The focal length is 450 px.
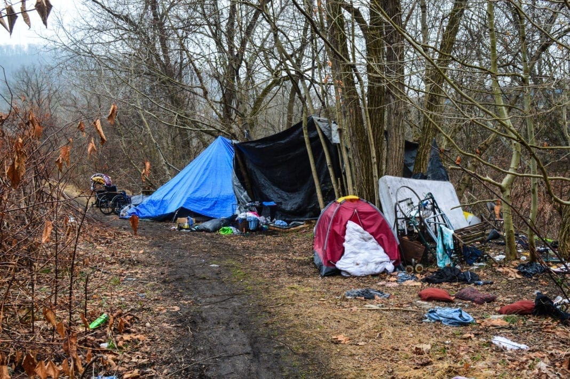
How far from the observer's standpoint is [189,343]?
4.10 metres

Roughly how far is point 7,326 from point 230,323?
2.01 m

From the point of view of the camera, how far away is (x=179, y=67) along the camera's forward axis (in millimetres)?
15258

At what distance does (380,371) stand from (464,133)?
11.8m

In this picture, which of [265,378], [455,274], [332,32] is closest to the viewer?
[265,378]

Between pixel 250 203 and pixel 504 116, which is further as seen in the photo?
pixel 250 203

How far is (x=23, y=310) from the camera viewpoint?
12.8 feet

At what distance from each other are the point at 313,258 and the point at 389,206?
161 cm

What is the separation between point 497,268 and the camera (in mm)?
6656

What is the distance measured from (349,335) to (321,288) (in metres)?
1.84

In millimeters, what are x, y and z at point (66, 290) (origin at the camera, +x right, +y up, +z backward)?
(-2443, -1131, -5062)

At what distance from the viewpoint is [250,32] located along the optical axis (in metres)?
12.3

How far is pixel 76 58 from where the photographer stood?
15016 mm

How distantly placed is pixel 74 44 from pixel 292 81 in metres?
7.70

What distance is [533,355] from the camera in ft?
12.1

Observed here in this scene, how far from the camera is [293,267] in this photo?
749 centimetres

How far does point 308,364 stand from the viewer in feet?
12.3

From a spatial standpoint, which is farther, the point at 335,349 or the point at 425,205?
the point at 425,205

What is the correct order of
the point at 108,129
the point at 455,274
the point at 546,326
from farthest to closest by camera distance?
1. the point at 108,129
2. the point at 455,274
3. the point at 546,326

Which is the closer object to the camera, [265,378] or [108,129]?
[265,378]

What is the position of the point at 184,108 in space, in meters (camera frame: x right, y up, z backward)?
(-3.48, 2.83, -15.76)

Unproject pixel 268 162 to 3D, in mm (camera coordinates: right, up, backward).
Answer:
(-432, 729, -12016)

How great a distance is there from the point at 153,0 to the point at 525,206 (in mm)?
11511
